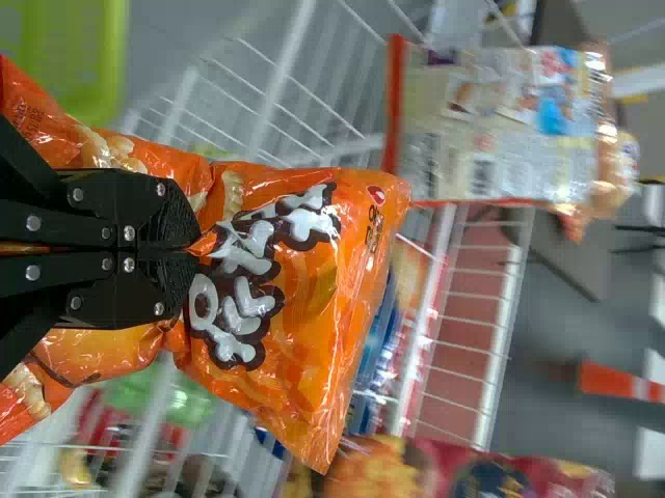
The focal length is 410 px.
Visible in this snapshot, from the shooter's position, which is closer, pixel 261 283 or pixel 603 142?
pixel 261 283

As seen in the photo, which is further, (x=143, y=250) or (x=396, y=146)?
(x=396, y=146)

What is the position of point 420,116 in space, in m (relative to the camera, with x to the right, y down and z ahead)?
(0.077, -0.121, 0.380)

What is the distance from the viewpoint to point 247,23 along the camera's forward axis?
0.43 metres

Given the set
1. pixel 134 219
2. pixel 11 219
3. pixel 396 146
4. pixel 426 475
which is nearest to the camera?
pixel 11 219

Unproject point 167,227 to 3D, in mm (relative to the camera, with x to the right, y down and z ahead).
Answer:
(-64, -7, 155)

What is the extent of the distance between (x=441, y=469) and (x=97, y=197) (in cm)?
29.5

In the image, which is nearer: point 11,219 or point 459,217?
point 11,219

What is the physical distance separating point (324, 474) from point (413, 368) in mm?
163

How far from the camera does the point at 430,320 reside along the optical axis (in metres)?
0.45

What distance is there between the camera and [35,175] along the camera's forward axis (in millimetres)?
104

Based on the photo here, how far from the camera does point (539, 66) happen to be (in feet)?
1.19

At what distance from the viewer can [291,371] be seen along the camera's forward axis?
18.0 cm

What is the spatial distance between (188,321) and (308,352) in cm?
5.7

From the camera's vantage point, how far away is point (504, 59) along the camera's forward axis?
1.195 ft

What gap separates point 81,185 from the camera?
0.12m

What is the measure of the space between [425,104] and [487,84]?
0.06 metres

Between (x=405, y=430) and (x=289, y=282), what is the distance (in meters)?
0.31

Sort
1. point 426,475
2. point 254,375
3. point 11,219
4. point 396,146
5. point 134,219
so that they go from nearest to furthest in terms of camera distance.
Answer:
point 11,219
point 134,219
point 254,375
point 426,475
point 396,146

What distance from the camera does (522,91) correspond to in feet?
1.19

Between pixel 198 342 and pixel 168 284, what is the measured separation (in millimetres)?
42

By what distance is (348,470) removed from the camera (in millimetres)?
301

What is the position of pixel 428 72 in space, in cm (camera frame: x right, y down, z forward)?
(8.5, -16.4, 38.1)
